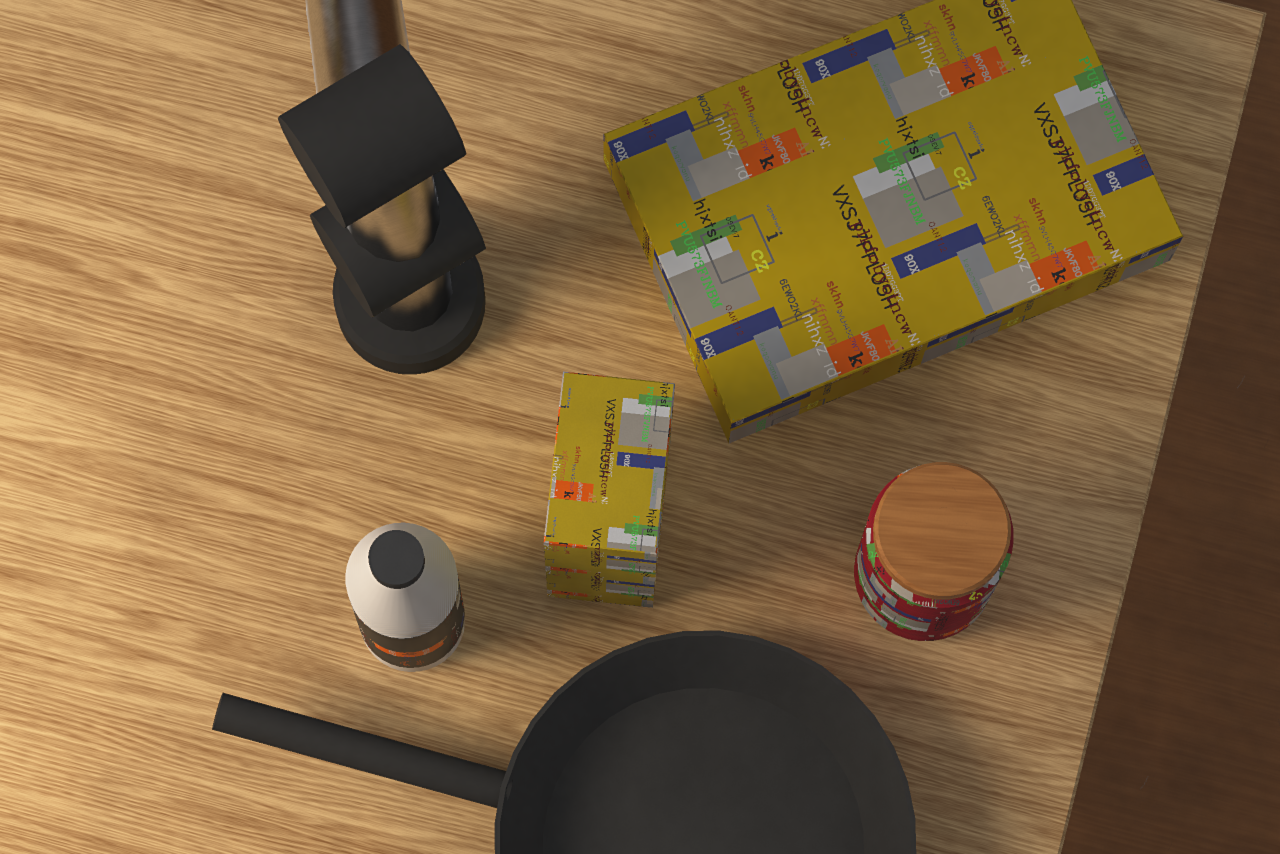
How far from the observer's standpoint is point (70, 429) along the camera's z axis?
2.335m

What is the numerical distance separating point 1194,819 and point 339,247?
1.087 m

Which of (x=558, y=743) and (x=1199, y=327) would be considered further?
(x=1199, y=327)

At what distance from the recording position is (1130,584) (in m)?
3.030

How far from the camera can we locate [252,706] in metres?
2.228

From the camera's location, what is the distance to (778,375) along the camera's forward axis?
2289mm

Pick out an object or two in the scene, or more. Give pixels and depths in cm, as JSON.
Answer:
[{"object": "jar", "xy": [933, 551], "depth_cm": 218.4}]

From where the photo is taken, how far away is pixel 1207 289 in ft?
10.114

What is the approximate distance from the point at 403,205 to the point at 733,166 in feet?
0.957

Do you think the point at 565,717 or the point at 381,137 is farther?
the point at 565,717

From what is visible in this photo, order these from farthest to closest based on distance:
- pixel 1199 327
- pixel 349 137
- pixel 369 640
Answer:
1. pixel 1199 327
2. pixel 369 640
3. pixel 349 137

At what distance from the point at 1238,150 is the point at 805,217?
2.907 feet

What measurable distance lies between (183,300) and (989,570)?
519 mm

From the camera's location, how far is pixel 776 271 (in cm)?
230.3

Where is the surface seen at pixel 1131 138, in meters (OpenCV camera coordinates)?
(0.289, -0.170, 2.324)

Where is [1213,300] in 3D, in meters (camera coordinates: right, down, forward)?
(0.448, -0.099, 3.081)

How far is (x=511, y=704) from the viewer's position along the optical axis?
2301 mm

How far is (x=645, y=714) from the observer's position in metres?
2.296
